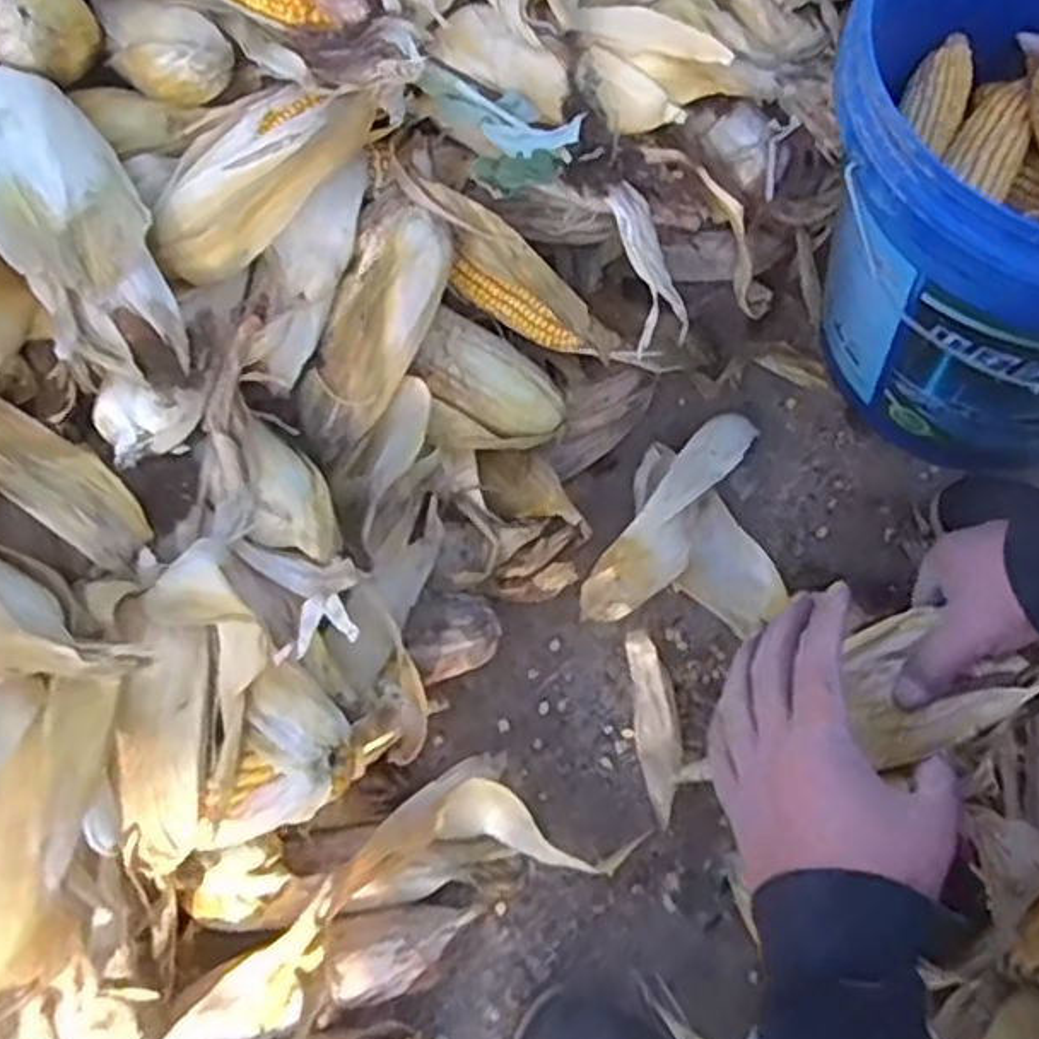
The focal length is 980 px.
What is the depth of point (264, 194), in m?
0.533
